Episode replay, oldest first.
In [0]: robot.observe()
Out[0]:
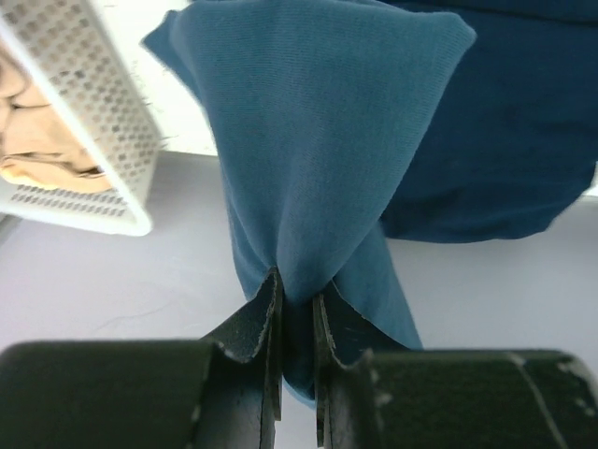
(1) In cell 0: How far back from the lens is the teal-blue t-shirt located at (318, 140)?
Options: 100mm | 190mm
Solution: 100mm
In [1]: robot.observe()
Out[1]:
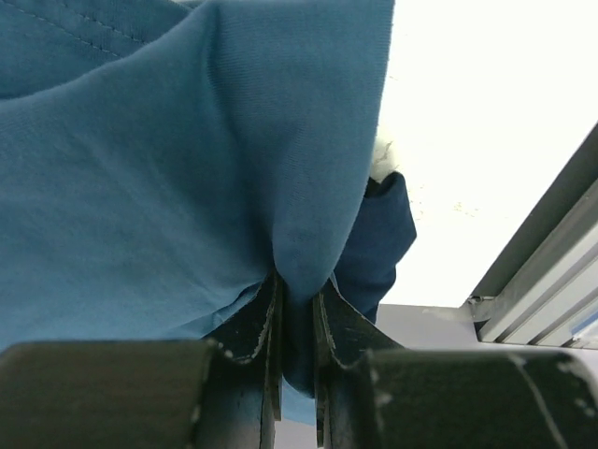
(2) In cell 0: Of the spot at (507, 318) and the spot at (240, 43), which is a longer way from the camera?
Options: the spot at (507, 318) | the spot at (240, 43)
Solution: the spot at (507, 318)
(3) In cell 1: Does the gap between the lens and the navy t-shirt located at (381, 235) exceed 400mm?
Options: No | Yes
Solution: No
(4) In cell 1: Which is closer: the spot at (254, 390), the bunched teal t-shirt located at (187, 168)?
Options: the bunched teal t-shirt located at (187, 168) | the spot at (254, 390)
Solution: the spot at (254, 390)
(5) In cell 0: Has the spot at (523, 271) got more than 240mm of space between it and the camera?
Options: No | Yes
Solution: Yes
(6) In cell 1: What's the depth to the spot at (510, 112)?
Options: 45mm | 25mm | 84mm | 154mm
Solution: 154mm
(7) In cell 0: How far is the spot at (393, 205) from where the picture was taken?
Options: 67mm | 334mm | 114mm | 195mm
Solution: 334mm
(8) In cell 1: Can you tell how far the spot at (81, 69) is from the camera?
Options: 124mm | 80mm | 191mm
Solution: 124mm
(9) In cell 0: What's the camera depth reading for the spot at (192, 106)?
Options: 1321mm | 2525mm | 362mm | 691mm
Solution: 362mm
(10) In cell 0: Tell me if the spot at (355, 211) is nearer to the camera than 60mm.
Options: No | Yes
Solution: No
